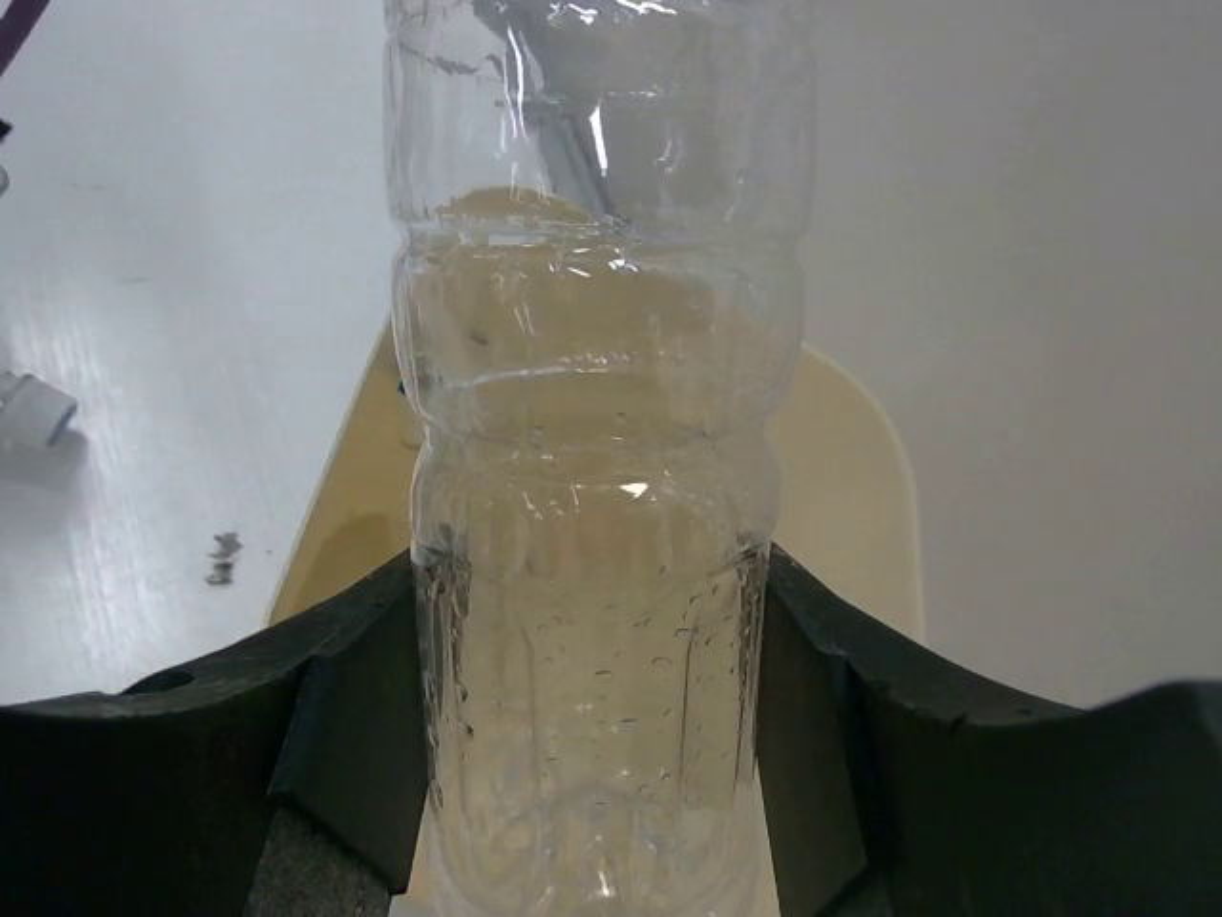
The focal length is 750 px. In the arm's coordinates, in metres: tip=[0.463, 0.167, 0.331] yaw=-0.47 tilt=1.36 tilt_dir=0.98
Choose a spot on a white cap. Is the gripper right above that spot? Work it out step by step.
White cap: pixel (35, 411)
Going straight down, the gripper lands at: (598, 549)
Error right in the image ≈ -0.165 m
Error up in the image ≈ 0.132 m
Image right, in the arm's axes = (cos(yaw), sin(yaw)) = (cos(-0.47), sin(-0.47)) = (0.892, -0.453)
Image up, in the arm's axes = (-sin(yaw), cos(yaw)) = (0.453, 0.892)
Move = error right × image right + error up × image up = -0.165 × (0.892, -0.453) + 0.132 × (0.453, 0.892) = (-0.087, 0.192) m
Target = tip + move = (0.463, 0.167) + (-0.087, 0.192) = (0.376, 0.359) m
Distance to move = √((-0.087)² + 0.192²) = 0.211 m
Lined up (within 0.02 m)? 0.211 ≥ 0.02, so no
